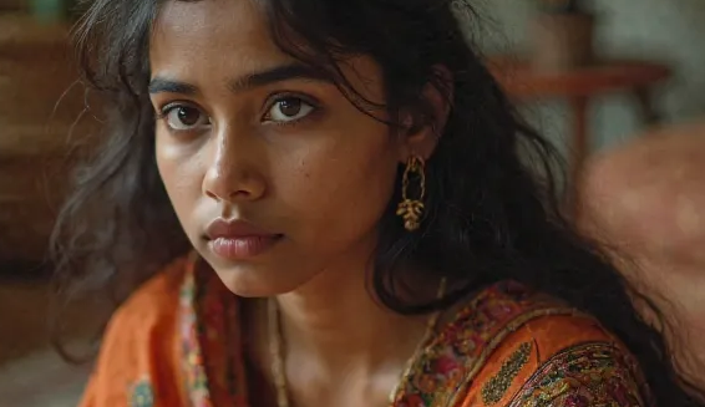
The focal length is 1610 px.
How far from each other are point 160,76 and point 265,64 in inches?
3.8

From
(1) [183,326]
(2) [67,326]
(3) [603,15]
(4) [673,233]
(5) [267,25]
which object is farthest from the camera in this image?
(3) [603,15]

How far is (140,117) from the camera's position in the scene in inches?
58.0

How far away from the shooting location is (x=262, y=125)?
4.05 feet

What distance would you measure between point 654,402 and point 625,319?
0.08 metres

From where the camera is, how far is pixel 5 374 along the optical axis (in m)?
2.67

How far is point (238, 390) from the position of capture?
146 cm

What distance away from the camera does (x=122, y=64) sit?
53.6 inches

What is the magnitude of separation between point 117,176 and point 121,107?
94 millimetres

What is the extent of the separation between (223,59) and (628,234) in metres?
1.24

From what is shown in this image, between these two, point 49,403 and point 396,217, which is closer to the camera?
point 396,217

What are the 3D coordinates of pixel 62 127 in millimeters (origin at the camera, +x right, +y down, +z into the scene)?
(-565, -148, 3124)

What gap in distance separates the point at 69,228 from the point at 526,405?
0.62m

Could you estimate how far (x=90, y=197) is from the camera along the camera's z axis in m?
1.60

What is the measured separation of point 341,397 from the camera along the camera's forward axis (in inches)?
56.9

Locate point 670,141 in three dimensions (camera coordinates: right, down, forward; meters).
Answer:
(0.50, -0.10, 2.55)

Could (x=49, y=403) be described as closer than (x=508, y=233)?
No

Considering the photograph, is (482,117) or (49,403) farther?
(49,403)

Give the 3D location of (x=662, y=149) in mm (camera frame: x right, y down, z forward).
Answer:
(476, -82, 2494)

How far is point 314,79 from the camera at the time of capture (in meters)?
1.21

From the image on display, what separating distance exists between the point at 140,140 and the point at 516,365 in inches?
17.2

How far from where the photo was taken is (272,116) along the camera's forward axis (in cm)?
124

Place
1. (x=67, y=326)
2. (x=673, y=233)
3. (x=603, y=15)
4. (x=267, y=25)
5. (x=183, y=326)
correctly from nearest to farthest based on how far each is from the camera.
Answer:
1. (x=267, y=25)
2. (x=183, y=326)
3. (x=673, y=233)
4. (x=67, y=326)
5. (x=603, y=15)
